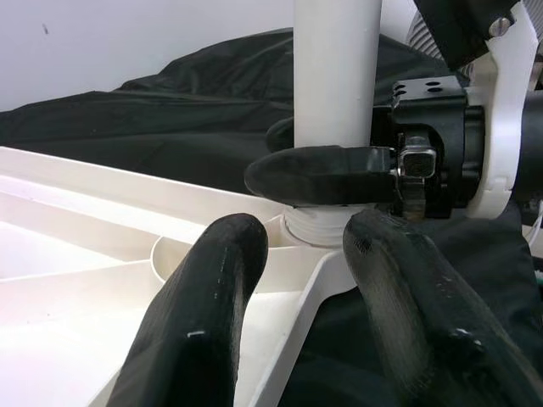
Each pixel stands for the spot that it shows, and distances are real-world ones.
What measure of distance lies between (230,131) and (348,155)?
0.925ft

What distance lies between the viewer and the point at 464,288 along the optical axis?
6.2 cm

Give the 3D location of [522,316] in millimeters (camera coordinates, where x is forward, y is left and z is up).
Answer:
(189, -135, -63)

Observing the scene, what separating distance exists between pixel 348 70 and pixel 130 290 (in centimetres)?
15.4

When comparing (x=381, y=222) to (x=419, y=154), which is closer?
(x=381, y=222)

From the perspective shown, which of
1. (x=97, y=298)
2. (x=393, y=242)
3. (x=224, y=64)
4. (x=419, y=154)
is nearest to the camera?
(x=393, y=242)

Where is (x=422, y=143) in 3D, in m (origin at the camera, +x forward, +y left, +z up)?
(0.136, -0.058, 0.023)

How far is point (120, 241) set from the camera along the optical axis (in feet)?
0.74

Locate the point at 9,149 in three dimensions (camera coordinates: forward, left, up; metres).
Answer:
(0.312, 0.240, 0.048)

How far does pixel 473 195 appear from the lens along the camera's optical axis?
14.1cm

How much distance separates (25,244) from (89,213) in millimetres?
45

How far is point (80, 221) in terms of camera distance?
0.24 metres

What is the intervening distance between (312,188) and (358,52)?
0.06 m

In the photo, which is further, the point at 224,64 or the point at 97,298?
the point at 224,64

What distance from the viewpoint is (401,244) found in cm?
7.3

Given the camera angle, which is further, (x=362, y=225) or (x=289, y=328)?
(x=289, y=328)

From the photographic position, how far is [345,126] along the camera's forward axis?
152mm

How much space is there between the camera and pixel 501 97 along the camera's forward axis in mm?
123

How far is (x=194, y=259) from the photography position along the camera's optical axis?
7.2cm

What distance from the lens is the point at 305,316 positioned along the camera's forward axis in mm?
160

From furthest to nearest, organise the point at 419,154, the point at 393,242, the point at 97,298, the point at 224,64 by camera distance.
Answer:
the point at 224,64 → the point at 97,298 → the point at 419,154 → the point at 393,242

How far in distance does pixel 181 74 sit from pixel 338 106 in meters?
0.57
